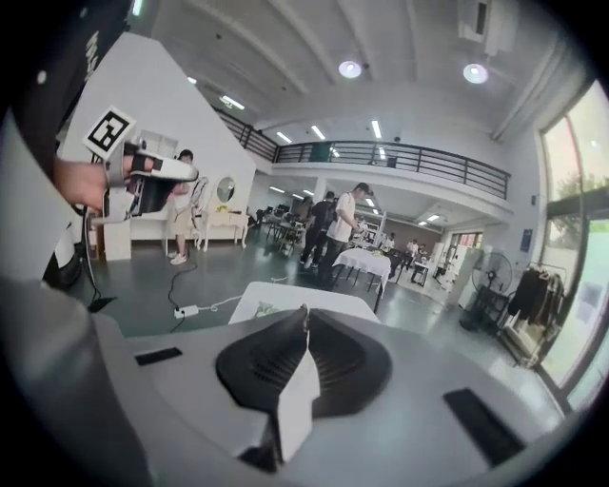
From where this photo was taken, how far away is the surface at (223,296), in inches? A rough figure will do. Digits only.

61

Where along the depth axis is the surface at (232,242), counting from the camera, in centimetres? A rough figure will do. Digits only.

363

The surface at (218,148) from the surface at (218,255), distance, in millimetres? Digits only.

2301

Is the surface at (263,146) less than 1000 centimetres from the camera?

Yep

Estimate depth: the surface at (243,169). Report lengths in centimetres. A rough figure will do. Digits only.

318

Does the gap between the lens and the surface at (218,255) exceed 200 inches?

Nope

